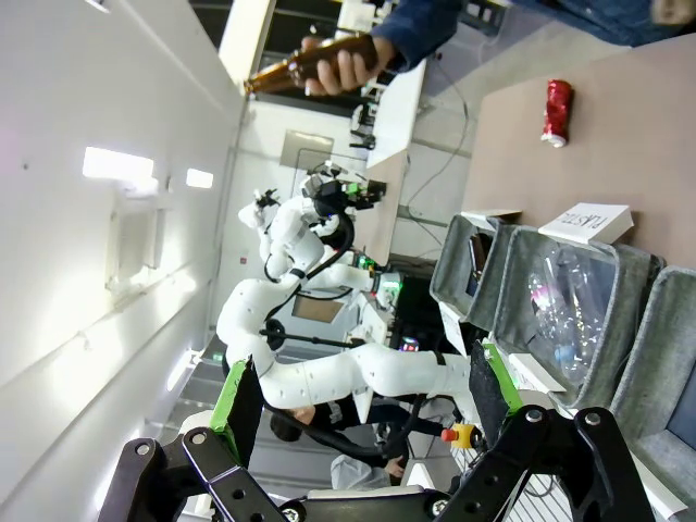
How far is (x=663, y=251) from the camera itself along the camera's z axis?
0.411 metres

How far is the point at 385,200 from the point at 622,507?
2155mm

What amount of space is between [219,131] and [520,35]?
3594mm

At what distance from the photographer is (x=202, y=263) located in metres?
4.867

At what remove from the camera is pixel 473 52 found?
3.050 meters

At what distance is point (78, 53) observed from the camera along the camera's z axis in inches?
59.07

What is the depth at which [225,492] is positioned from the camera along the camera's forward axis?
81 mm

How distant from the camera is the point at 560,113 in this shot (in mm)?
635

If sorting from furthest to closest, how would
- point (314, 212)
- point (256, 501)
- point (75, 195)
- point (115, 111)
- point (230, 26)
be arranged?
point (230, 26), point (115, 111), point (75, 195), point (314, 212), point (256, 501)

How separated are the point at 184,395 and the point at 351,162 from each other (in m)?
3.858

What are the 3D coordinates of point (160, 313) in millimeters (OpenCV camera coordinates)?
(-1756, 427, 3426)

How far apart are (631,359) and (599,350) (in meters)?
0.061

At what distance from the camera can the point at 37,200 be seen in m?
1.495

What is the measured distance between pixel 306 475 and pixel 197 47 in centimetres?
418.4

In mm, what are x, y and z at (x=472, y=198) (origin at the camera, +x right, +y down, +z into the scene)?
(353, -197, 1073)

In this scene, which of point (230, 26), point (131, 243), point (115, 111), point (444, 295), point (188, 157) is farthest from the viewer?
point (230, 26)

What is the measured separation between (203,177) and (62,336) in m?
2.839

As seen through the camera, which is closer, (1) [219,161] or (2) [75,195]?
(2) [75,195]

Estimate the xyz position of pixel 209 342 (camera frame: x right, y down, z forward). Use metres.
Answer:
(-1.936, 1.034, 5.268)

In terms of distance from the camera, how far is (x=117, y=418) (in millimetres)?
2675

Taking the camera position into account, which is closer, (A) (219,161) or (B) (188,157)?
(B) (188,157)

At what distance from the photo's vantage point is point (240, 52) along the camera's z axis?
4.808 metres
